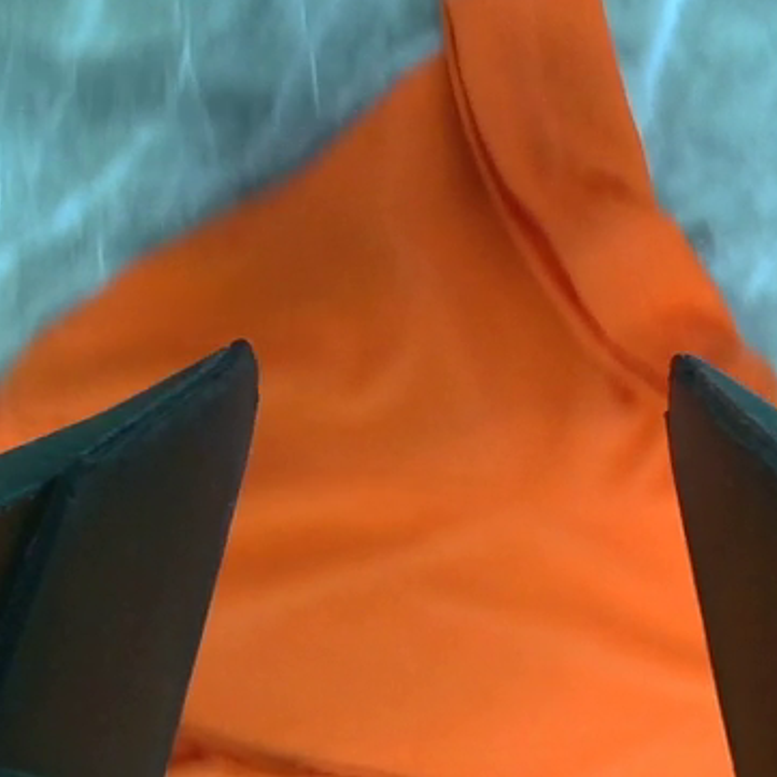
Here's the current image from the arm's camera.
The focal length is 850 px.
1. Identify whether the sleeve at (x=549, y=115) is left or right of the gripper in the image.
right
